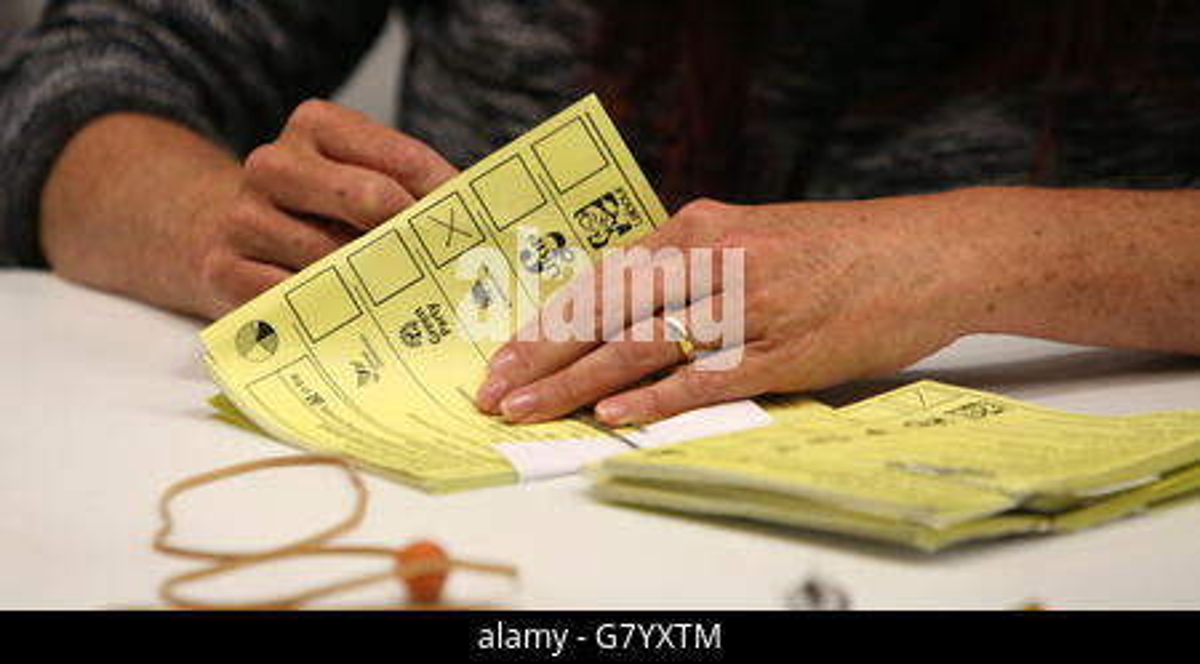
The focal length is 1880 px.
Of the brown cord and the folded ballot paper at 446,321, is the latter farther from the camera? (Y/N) Y
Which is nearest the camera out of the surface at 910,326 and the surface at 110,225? The nearer to the camera, of the surface at 910,326 and the surface at 110,225, is the surface at 910,326.
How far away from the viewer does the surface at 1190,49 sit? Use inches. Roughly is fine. The camera depth at the surface at 1190,49 is 35 inches.
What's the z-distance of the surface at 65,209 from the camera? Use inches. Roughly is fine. The depth of the surface at 65,209 is 35 inches.
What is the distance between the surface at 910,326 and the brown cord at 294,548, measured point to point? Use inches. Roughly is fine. The Euclidean distance from the surface at 910,326 to the brown cord at 294,548 measures 10 inches.
